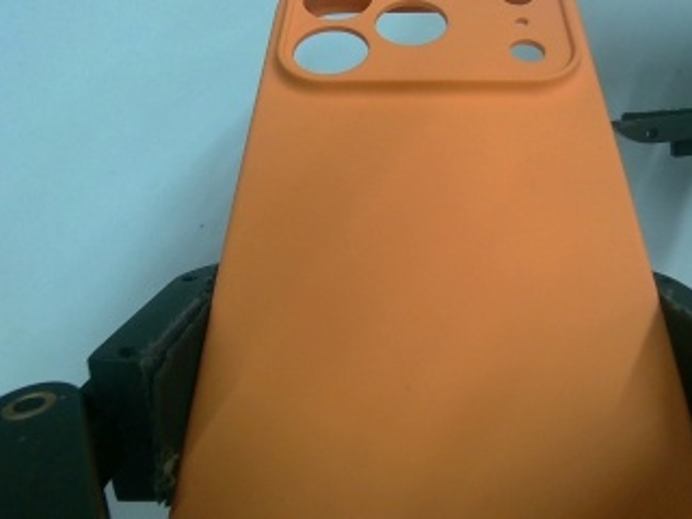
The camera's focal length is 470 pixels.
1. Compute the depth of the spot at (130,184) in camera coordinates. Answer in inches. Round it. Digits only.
7
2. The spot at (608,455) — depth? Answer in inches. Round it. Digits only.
2
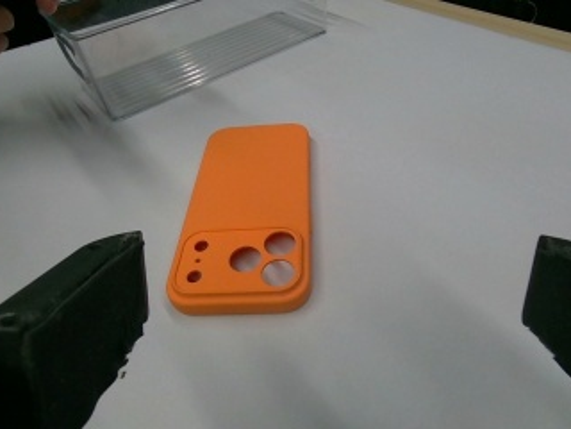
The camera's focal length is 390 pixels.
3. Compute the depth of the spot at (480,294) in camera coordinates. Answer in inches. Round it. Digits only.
8
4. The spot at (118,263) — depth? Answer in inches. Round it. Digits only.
3
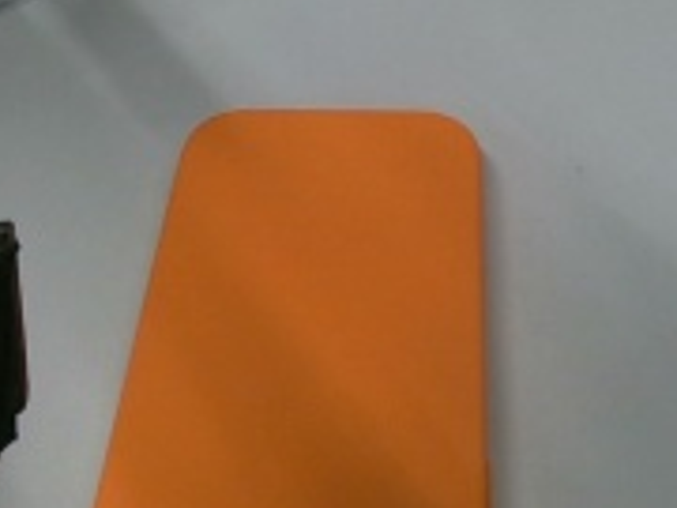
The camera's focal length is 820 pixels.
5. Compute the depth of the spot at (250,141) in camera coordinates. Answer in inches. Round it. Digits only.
8
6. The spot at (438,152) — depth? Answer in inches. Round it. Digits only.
8
